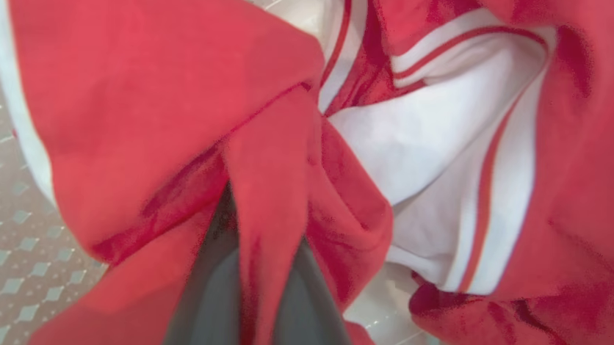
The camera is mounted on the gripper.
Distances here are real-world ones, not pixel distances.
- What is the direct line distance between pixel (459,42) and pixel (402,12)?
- Best guess: 22 mm.
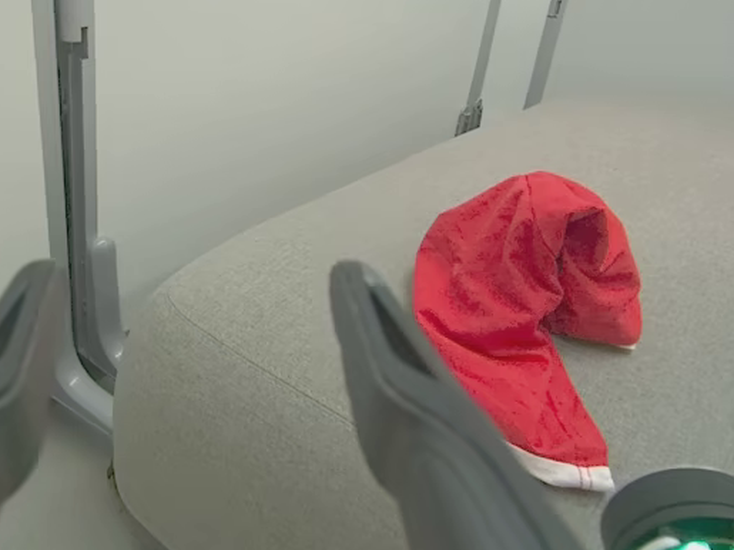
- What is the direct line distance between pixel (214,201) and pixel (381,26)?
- Best guess: 445 mm.
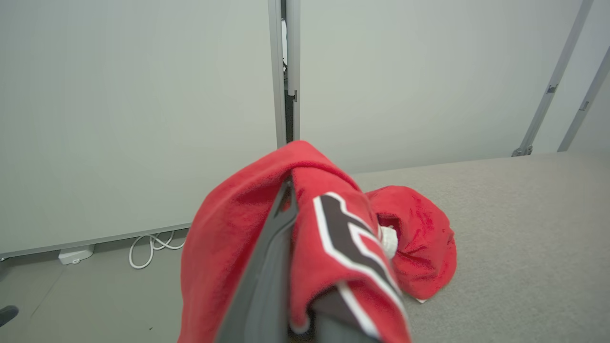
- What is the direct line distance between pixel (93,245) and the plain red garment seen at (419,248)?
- Best guess: 1030 mm.
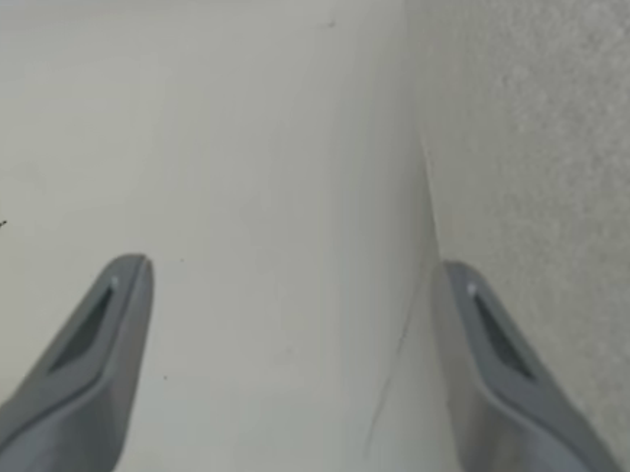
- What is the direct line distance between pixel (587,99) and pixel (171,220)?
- Best guess: 377 mm.
